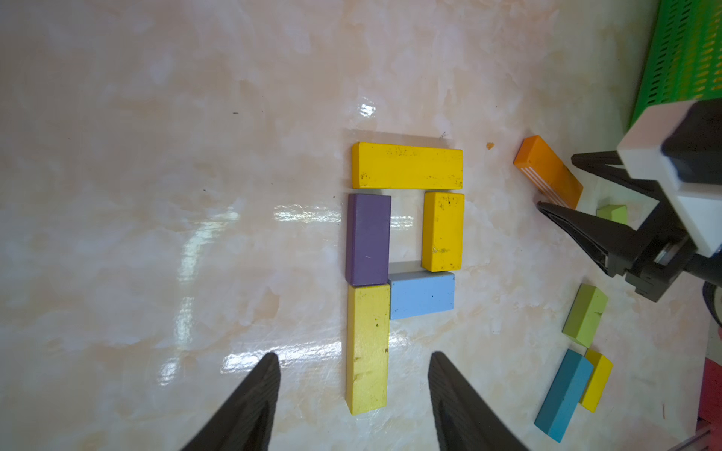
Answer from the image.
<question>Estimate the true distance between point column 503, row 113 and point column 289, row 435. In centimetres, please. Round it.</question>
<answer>31 cm.</answer>
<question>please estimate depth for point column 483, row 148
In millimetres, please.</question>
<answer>228 mm.</answer>
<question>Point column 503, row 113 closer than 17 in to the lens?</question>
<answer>Yes.</answer>
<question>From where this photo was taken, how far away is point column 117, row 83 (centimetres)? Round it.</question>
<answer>14 cm.</answer>
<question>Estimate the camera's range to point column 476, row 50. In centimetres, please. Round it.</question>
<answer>22 cm.</answer>
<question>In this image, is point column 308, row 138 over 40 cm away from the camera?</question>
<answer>No.</answer>
